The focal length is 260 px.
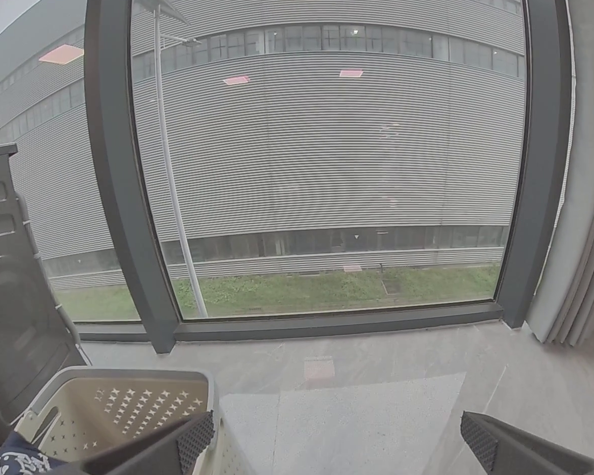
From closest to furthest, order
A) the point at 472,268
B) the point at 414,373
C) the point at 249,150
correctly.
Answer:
the point at 414,373 → the point at 249,150 → the point at 472,268

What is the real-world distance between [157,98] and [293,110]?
47.0 cm

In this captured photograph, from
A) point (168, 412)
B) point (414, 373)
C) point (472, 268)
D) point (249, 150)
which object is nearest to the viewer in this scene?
point (168, 412)

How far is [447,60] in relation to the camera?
74.2 centimetres

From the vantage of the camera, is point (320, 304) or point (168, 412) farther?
point (320, 304)

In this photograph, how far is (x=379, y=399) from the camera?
652 millimetres

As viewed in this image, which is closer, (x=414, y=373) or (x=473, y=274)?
(x=414, y=373)

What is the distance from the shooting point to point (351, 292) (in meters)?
1.017

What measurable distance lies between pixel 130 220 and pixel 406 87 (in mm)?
1009

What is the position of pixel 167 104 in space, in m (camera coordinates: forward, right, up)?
(0.833, -0.442, 0.461)

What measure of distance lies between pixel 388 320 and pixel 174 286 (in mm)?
883

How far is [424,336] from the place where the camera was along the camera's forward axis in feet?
2.933

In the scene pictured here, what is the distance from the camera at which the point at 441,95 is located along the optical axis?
30.77 inches

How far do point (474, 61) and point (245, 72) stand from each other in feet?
2.558

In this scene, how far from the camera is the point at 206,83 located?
81.0cm

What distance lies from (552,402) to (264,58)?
1428 mm

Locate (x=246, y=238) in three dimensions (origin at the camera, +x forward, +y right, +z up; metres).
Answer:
(0.965, -0.185, -0.001)

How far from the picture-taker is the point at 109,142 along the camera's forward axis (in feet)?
2.393

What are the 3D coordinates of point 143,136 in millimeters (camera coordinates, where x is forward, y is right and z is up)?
(864, -543, 371)

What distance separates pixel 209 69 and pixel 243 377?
1.024 m

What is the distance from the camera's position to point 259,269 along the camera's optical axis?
1001 millimetres

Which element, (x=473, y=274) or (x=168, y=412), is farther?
(x=473, y=274)

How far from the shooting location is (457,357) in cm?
76.2
